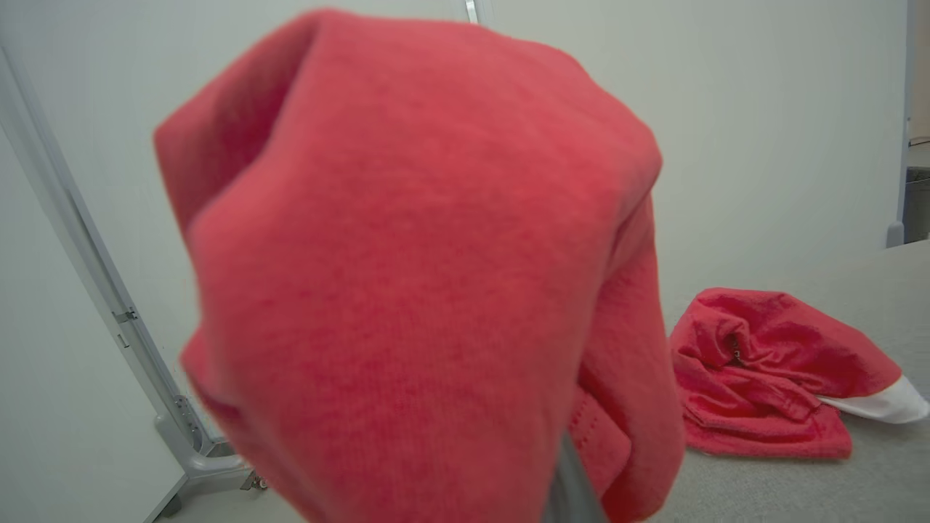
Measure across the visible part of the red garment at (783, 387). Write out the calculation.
Physical size ≈ 13.2 cm
Edges: (780, 456), (789, 295)
Size in the image = √((789 − 780)² + (456 − 295)²) = 161 px
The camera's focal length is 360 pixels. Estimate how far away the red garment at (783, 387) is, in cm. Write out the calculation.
Distance = focal length × physical size / size in the image = 360 × 13.2 / 161 = 29.5 cm
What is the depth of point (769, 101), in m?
0.774
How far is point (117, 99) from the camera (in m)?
0.738
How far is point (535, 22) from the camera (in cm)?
74.9
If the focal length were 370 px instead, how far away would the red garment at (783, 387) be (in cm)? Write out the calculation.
Distance = focal length × physical size / size in the image = 370 × 13.2 / 161 = 30.3 cm
